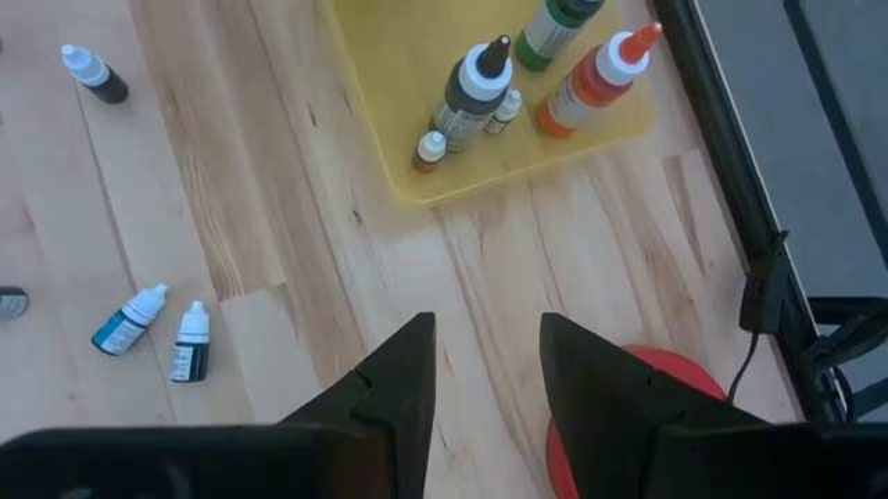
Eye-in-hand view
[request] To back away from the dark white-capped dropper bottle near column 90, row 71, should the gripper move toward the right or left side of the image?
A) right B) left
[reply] A) right
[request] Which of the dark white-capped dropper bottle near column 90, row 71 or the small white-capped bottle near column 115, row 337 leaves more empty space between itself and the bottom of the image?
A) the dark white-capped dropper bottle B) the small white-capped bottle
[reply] A) the dark white-capped dropper bottle
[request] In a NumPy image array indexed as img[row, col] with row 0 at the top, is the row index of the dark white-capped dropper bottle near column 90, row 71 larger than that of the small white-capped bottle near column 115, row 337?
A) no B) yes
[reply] A) no
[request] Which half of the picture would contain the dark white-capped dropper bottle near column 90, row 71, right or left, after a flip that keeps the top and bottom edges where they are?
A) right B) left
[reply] A) right
